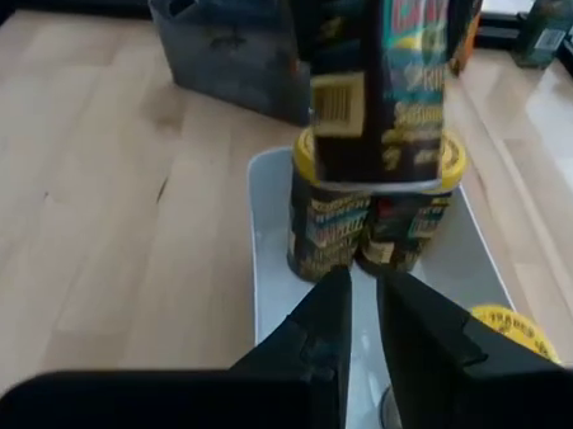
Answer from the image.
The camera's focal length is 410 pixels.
| deeper object, the held jar at pixel column 383, row 64 vs the spot at column 553, row 259 | The spot at column 553, row 259 |
| the spot at column 53, row 100 z distance from camera | 16.9 inches |
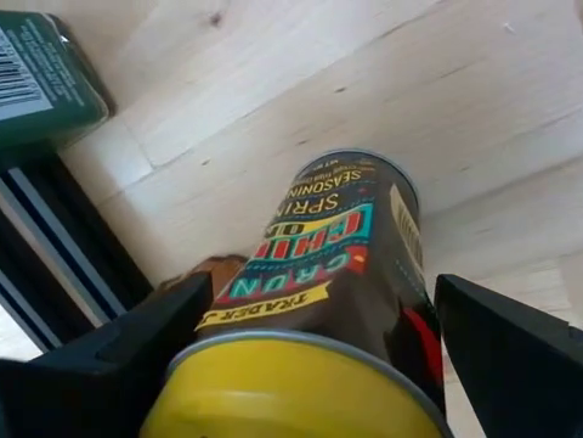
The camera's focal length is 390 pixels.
| deeper object, the spot at column 235, row 258 vs the jar at pixel column 321, row 292 | The spot at column 235, row 258 |
| the yellow lid at pixel column 294, row 389 z distance from camera | 2.1 inches |
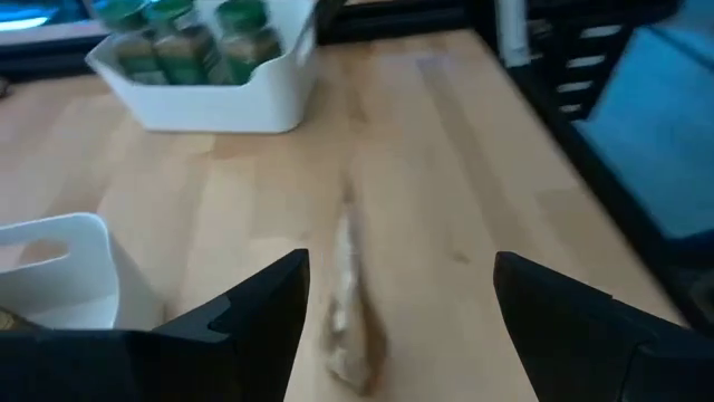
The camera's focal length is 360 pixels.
| deeper object, the spot at column 406, row 261 vs the spot at column 576, row 176 | The spot at column 576, row 176 |
| the spot at column 8, row 168 z distance from camera | 14.2 inches |
